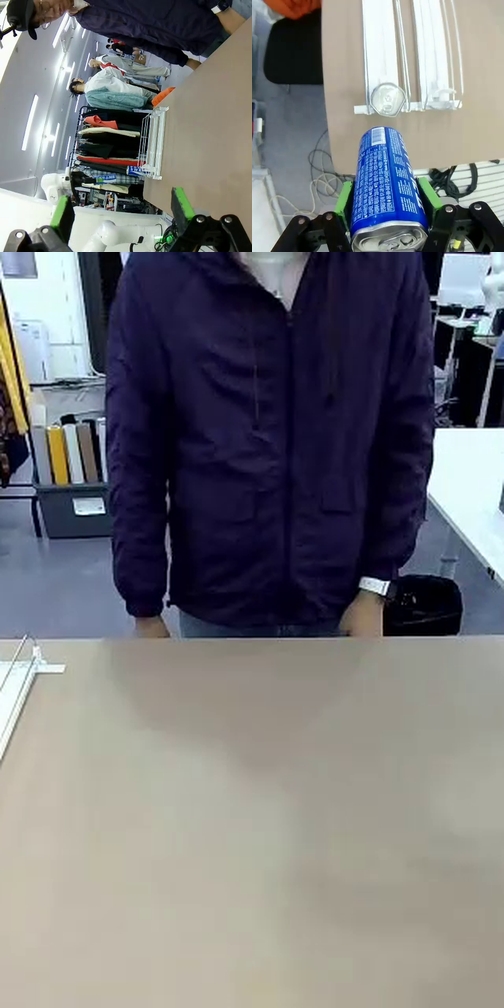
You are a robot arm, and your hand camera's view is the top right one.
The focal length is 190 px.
the table located at (494, 105) distance from lens (inches): 17
the blue POCARI can located at (386, 174) camera depth (inches): 5
farther from lens, the point at (446, 122) or the point at (391, 111): point at (446, 122)
